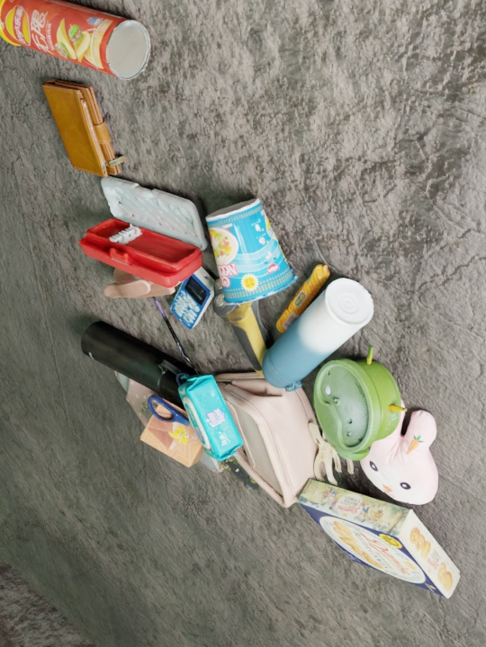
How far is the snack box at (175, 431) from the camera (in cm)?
136.5
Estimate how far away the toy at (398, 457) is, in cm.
106.8
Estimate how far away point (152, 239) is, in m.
1.100
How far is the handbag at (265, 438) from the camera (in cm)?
126.6
